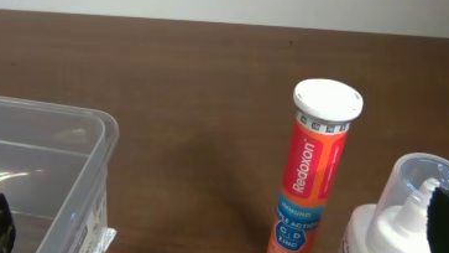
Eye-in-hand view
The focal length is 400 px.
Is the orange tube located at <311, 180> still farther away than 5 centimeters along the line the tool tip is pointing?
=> yep
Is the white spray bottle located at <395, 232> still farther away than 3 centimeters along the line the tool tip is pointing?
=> yep
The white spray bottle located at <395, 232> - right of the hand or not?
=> yep
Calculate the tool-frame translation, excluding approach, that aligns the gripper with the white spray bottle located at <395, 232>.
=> right by 7.7 centimeters, down by 5.6 centimeters
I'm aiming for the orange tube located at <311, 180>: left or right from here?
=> right
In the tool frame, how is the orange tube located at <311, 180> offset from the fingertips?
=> right by 5.5 centimeters, down by 7.1 centimeters, forward by 9.8 centimeters
